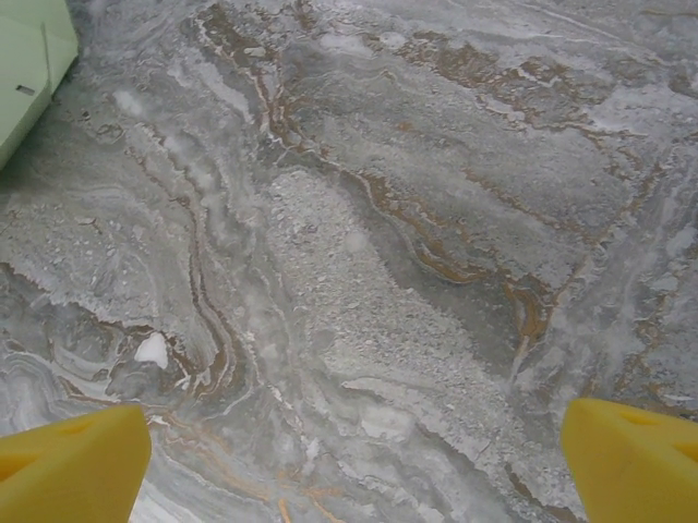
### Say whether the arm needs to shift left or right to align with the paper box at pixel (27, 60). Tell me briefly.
To grasp the paper box at pixel (27, 60), the jaws have to slide left.

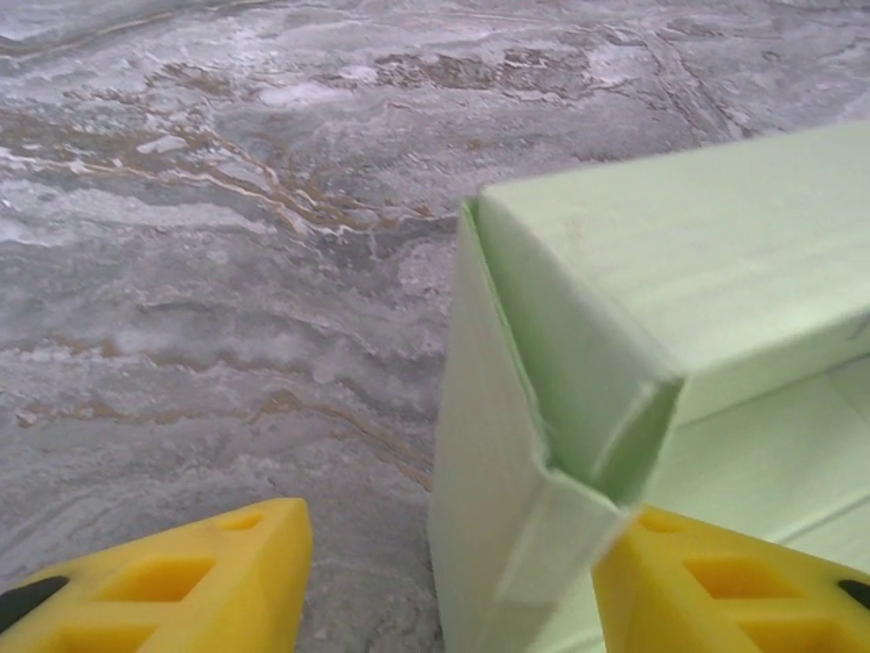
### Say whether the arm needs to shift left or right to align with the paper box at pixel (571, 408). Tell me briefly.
To grasp the paper box at pixel (571, 408), the jaws have to slide right.

